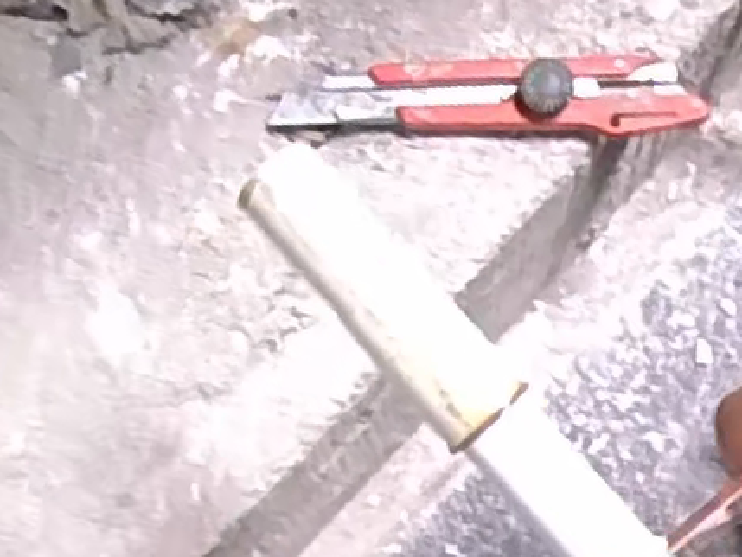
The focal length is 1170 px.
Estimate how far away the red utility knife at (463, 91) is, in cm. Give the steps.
Edges: (279, 102), (706, 102)
Physical span across the line of sight ~ 17.3 cm
Apparent span = 706 - 279 = 427 px
Distance from the camera = focal length * physical span / apparent span = 1170 * 17.3 / 427 = 47.4 cm
